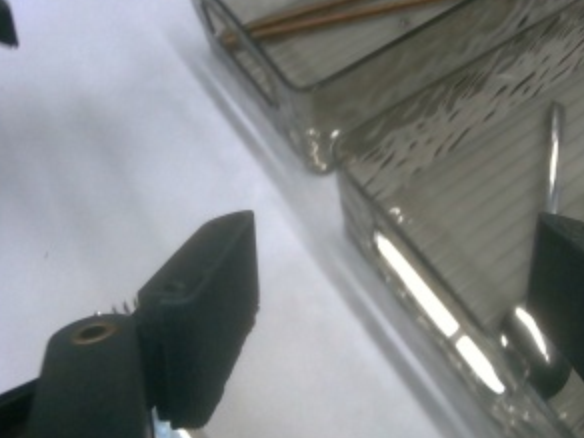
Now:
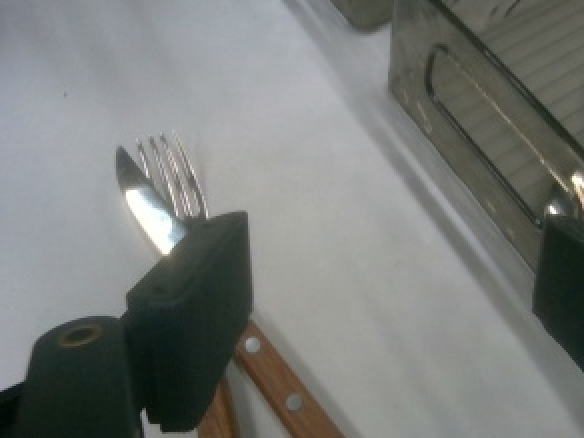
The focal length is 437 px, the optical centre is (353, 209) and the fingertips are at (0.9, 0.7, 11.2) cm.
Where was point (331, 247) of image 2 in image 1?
[297, 398]
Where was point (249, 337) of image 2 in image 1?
out of view
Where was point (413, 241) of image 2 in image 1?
[373, 385]
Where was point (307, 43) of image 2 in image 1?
[269, 188]
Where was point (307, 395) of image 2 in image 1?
out of view
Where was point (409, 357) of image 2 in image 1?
out of view
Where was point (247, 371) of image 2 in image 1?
out of view
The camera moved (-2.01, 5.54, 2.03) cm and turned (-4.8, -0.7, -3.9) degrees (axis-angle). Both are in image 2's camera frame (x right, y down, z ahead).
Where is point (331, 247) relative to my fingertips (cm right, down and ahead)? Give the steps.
Same point in image 1: (297, 398)
Lens distortion: small
Corrected for the turn = (297, 398) rotated by (4.8, 0.7, 3.9) degrees = (293, 352)
Parallax in y = 352 − 247 = 105 px
Pixels from centre = 352 − 209 = 143 px
Depth = (focal length × move down − pixels from centre × move ahead) ÷ parallax = (437 × 5.54 − 143 × 2.03) ÷ 105 = (2420.98 − 290.29) ÷ 105 = 2130.69 ÷ 105 = 20.3 cm
Right of the camera = (x − centre x) × depth ÷ focal length = (331 − 353) × 20.3 ÷ 437 = -1.0 cm
Down from the camera = (y − centre y) × depth ÷ focal length = (247 − 209) × 20.3 ÷ 437 = 1.8 cm
Offset = (right, down, depth) − fingertips = (-1.0, 1.8, 20.3) − (0.9, 0.7, 11.2) = (-1.9, 1.1, 9.1) cm
Between the fingers? no
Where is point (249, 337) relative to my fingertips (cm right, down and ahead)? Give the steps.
Same point in image 1: out of view, so can't triangulate
Depth ≈ 17.2 cm
Right of the camera = (x − centre x) × depth ÷ focal length = (249 − 353) × 17.2 ÷ 437 = -4.1 cm
Down from the camera = (y − centre y) × depth ÷ focal length = (337 − 209) × 17.2 ÷ 437 = 5.0 cm
Offset = (right, down, depth) − fingertips = (-4.1, 5.0, 17.2) − (0.9, 0.7, 11.2) = (-5.0, 4.3, 6.0) cm
Between the fingers? no
